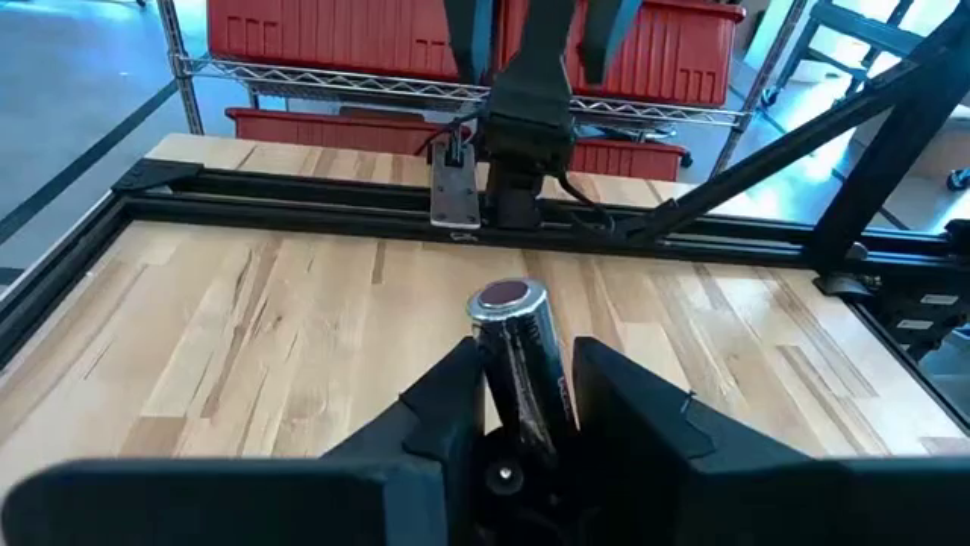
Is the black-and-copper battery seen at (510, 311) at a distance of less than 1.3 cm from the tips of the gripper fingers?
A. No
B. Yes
A. No
